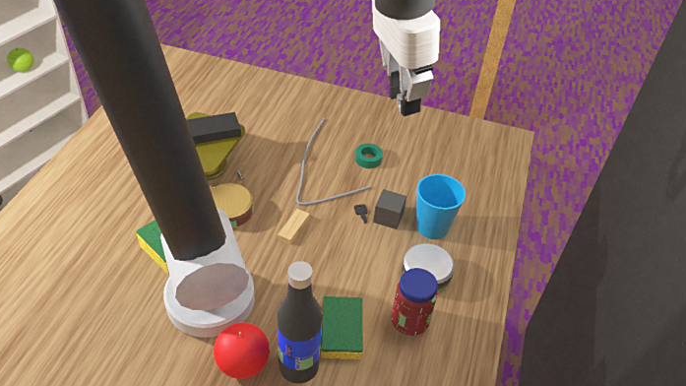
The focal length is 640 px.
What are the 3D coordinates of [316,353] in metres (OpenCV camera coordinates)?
(-0.038, 0.226, 0.898)

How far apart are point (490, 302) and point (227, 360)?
0.439 metres

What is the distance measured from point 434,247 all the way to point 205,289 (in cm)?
39.5

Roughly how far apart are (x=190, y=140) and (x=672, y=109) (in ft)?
2.434

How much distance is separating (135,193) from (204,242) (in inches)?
14.79

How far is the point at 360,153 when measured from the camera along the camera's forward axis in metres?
1.261

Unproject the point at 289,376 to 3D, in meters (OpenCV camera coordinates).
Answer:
(-0.077, 0.265, 0.923)

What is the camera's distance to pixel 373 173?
125.0cm

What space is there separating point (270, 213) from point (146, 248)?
0.735 feet

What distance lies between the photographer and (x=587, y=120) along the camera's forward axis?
2564 millimetres

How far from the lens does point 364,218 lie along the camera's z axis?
1.163 m

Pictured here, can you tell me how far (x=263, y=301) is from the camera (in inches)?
40.49

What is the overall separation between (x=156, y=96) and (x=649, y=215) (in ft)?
2.445

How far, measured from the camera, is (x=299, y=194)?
1.194 metres

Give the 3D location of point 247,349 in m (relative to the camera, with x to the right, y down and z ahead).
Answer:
(-0.133, 0.217, 0.890)

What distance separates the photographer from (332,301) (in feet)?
3.292

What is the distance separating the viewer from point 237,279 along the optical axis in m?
0.915

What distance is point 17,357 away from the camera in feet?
3.076
